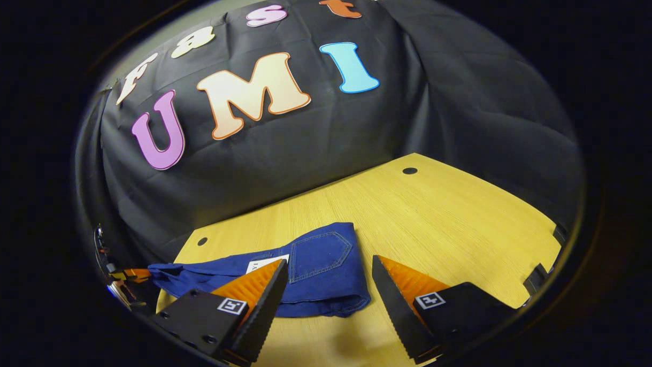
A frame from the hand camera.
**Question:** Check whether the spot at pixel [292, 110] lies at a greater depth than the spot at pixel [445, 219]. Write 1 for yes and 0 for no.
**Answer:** 1

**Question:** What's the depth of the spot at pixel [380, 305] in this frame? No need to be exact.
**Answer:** 20 cm

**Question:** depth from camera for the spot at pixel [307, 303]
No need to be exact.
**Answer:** 22 cm

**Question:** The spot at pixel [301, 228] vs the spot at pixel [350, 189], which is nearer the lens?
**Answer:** The spot at pixel [301, 228]

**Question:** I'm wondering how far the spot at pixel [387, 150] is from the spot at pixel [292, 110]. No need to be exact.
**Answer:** 43 cm

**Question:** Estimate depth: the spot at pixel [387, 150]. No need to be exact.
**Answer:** 70 cm

